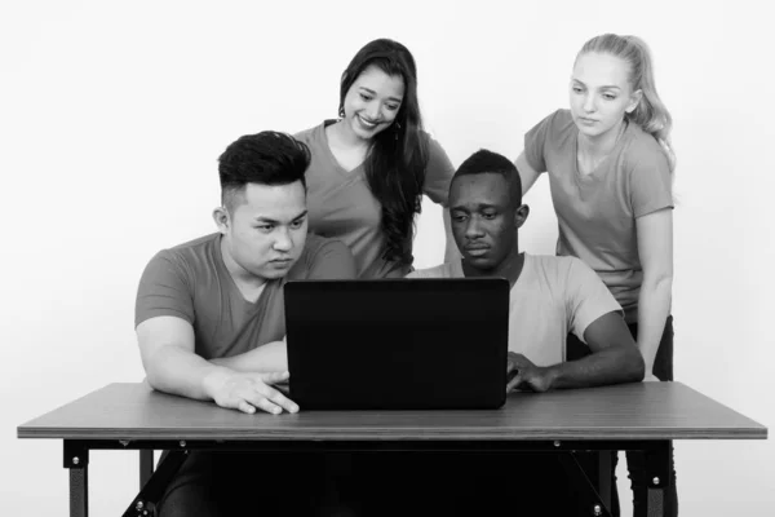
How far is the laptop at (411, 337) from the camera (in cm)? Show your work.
Endpoints: (286, 345), (508, 344)
True span ~ 38.5 cm
Span in the image = sqrt((508 - 286)**2 + (345 - 344)**2) = 222 px
Focal length ~ 1180 px
Distance = focal length * true span / span in the image = 1180 * 38.5 / 222 = 204.6 cm
